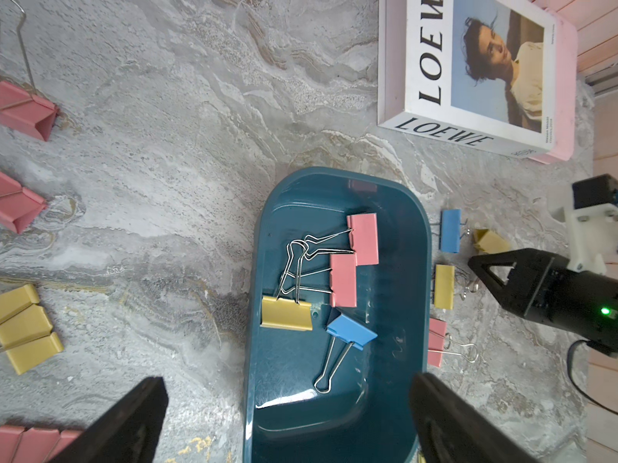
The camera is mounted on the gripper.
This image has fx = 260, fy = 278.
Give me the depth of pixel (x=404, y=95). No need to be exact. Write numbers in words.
Twenty-seven centimetres.
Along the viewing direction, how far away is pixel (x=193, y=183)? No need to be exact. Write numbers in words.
Twenty-two centimetres.
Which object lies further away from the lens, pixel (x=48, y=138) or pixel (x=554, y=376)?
Pixel (x=554, y=376).
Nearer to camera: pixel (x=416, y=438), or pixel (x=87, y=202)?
Pixel (x=87, y=202).
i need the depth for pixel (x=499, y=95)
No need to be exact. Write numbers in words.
Thirty-three centimetres.
